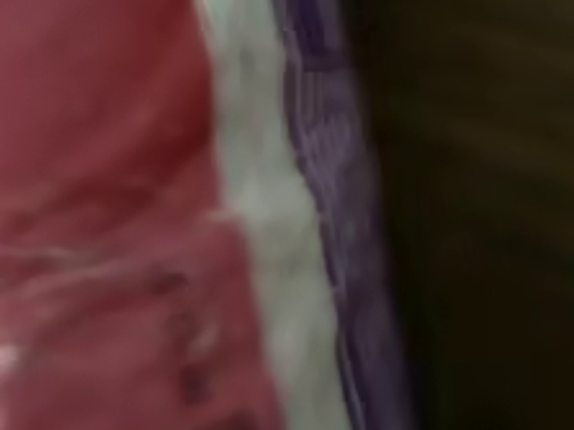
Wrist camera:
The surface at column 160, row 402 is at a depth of 3 inches.
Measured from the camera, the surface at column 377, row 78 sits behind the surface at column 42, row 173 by 1 inch.
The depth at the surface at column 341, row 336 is 3 inches.
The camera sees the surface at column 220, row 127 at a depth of 3 inches.
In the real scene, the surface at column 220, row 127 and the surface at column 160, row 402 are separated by 1 inch, point to point.
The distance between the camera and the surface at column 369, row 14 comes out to 4 inches.
